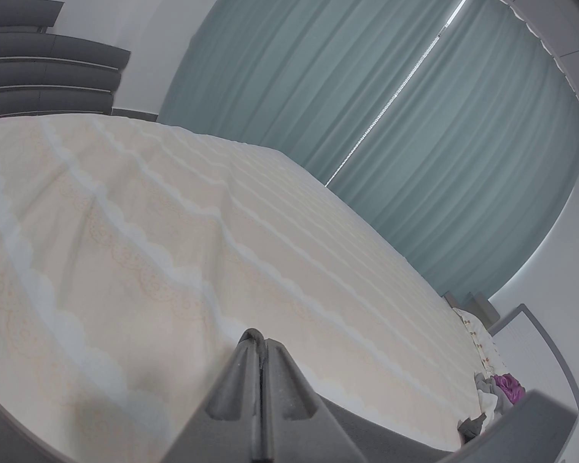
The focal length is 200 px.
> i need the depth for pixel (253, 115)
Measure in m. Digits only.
1.368
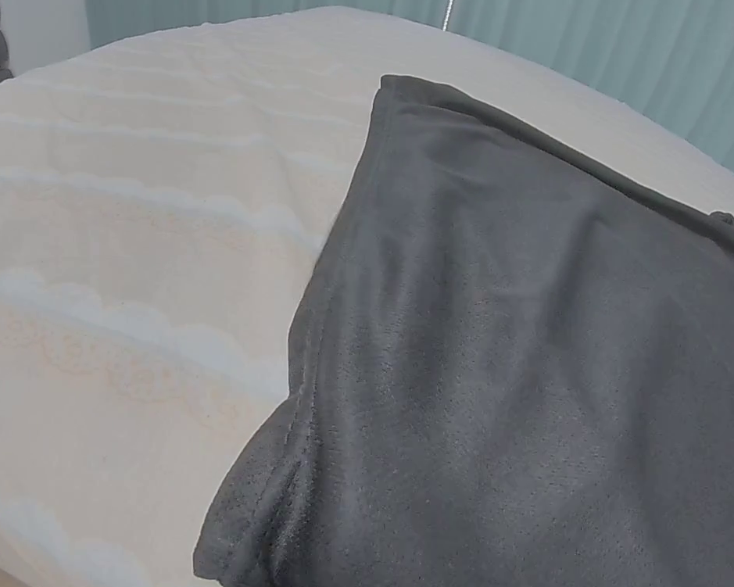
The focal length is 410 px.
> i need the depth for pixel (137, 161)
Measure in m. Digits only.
0.209
